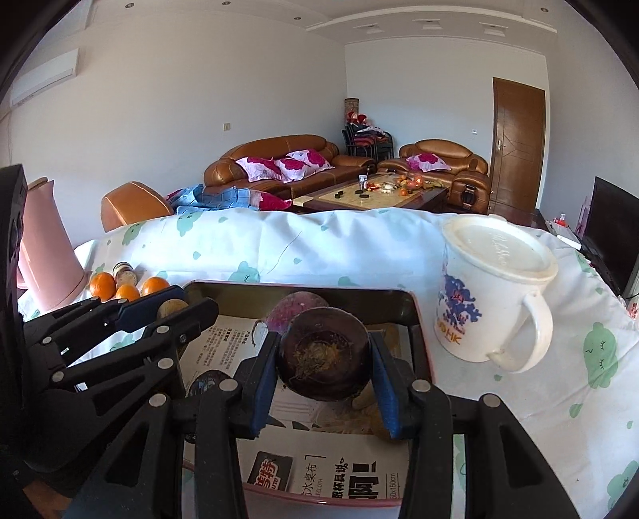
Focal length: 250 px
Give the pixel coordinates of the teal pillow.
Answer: no teal pillow in this image
